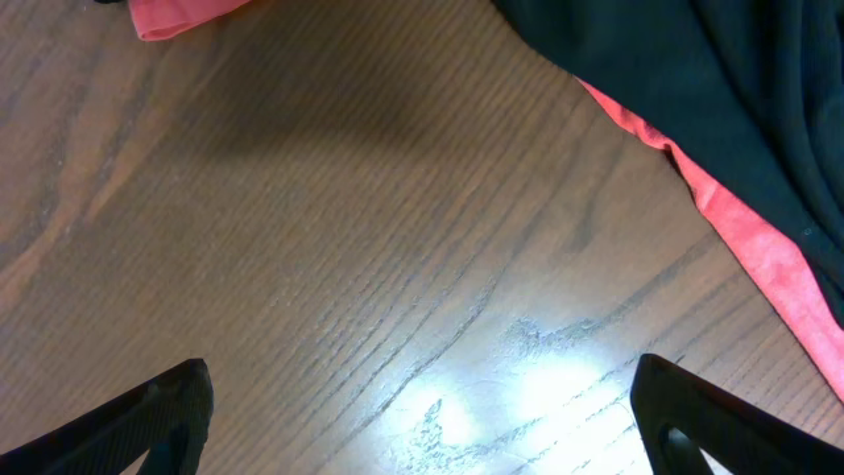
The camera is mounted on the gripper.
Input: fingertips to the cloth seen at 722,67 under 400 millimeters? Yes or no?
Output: Yes.
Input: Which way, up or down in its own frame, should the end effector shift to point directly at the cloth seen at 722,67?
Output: Up.
